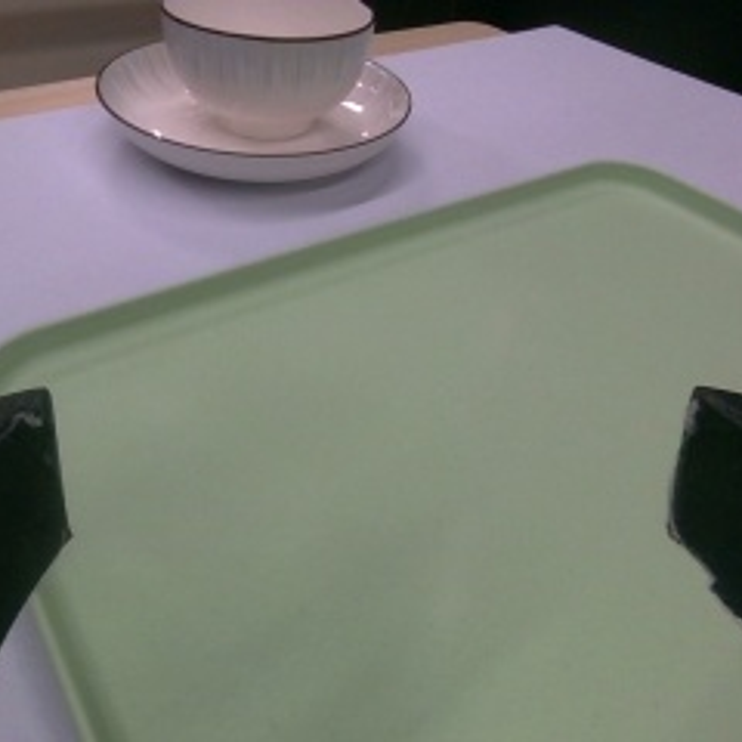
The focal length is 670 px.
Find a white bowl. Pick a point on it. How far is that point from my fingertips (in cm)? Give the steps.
Where the fingertips would meet: pixel (354, 415), depth ≈ 11.4 cm
White bowl: pixel (267, 54), depth ≈ 32.7 cm
Forward = object depth - fingertip depth = 32.7 - 11.4 = 21.3 cm
Right of the fingertips ≈ -2.4 cm
Down from the fingertips ≈ -16.3 cm
Total distance = sqrt(forward^2 + right^2 + down^2) = sqrt(21.3^2 + (-2.4)^2 + (-16.3)^2) = 26.9 cm
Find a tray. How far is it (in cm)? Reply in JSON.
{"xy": [372, 422], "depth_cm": 24.0}
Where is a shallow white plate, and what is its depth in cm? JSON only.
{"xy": [143, 94], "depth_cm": 41.4}
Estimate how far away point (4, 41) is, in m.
1.385
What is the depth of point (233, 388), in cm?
24.8
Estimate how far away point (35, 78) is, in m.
1.468
